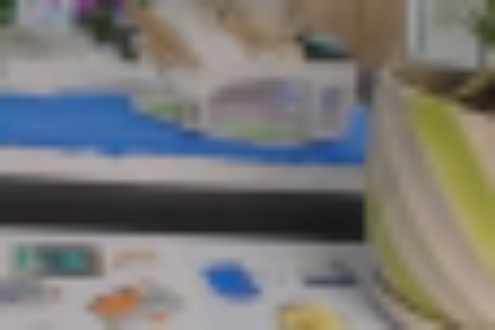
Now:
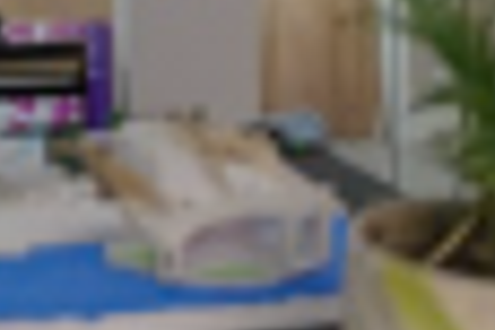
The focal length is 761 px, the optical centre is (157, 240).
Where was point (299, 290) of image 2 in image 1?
[316, 155]
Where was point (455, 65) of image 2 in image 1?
out of view
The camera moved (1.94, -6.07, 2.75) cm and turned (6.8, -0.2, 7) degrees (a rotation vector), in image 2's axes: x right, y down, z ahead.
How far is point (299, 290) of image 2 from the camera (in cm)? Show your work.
In image 1: (316, 155)
Lens distortion: small
With the camera's turn undone = (316, 155) rotated by (-6.8, 0.2, -7) degrees = (312, 227)
Parallax in y = 227 - 290 = -63 px
Pixels from centre = 227 - 240 = -13 px
Depth = (focal length × move down - pixels from centre × move ahead) / parallax = (761 × (-6.07) - (-13) × 2.75) / (-63) = (-4619.27 - (-35.75)) / (-63) = -4583.52 / (-63) = 72.8 cm
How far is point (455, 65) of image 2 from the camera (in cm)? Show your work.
In image 1: out of view, so can't triangulate
Depth ≈ 35.7 cm
